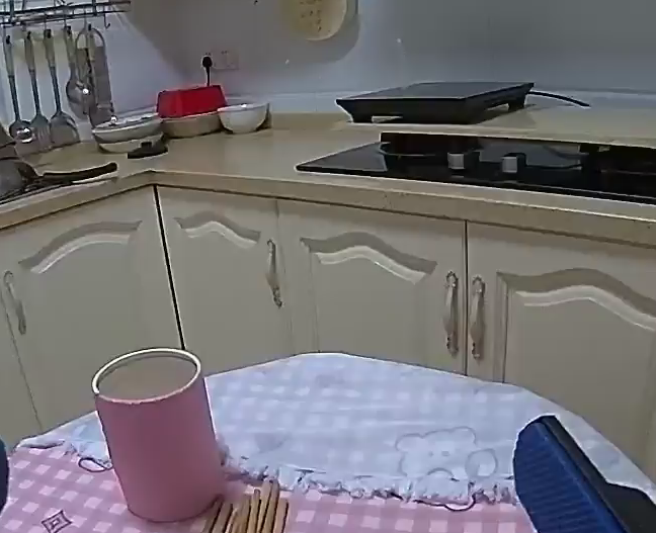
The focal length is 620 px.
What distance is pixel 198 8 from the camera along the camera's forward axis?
198.0 centimetres

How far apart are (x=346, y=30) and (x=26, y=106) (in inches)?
38.75

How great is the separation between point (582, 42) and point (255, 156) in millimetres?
795

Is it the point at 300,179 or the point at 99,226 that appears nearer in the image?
the point at 300,179

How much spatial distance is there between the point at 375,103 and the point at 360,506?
2.784 feet

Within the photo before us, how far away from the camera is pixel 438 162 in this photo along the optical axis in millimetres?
1113

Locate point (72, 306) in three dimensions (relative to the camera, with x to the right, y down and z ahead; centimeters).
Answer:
(-57.4, 9.4, 132.9)

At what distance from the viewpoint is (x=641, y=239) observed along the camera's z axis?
75.0 cm

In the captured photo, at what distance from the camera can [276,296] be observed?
128.1 cm

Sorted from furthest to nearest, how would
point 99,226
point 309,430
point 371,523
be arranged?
point 99,226
point 309,430
point 371,523

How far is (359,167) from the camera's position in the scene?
1171 mm

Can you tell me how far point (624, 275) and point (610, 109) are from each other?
0.54 meters

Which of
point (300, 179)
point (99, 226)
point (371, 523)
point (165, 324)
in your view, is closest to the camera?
point (371, 523)

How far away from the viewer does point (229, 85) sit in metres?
2.01

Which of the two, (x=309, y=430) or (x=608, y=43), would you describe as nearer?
(x=309, y=430)

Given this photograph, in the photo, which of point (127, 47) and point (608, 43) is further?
point (127, 47)

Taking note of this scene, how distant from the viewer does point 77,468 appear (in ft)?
1.62

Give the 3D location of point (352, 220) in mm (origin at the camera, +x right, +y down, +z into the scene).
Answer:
(43, -79, 1087)

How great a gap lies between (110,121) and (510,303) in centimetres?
145.1

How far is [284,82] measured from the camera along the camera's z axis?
1.85 meters

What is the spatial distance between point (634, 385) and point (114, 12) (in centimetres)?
184.8

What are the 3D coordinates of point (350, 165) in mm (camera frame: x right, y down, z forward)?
(45, -195, 1200)

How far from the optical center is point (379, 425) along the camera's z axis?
53.4cm
